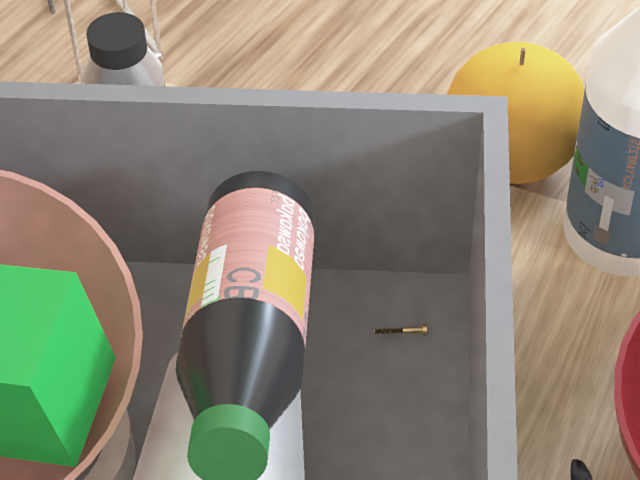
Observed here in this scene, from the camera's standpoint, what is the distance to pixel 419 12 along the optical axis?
89.7cm

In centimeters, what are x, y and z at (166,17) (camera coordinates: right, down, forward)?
(-9.5, -13.8, 89.9)

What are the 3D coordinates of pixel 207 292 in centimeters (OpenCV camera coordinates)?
(-4.6, 2.1, 59.0)

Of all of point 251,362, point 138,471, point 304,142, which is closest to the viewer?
point 251,362

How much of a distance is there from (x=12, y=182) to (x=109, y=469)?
5.34 inches

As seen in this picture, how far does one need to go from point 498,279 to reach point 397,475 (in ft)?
0.412

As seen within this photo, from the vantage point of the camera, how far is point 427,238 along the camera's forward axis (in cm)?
73.5

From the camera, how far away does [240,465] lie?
1.774 ft

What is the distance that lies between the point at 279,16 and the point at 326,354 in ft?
0.863

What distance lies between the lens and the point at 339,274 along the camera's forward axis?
2.482ft

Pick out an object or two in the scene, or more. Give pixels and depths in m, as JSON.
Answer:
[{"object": "bottle", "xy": [245, 322], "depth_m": 0.566}]

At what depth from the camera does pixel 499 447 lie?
0.549 meters

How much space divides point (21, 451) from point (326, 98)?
8.48 inches

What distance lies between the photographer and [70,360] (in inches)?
22.24

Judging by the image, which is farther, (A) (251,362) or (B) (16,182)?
(B) (16,182)

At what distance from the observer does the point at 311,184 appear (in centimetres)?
71.0

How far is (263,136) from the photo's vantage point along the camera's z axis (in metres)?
0.687

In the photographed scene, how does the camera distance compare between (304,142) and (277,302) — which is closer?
(277,302)
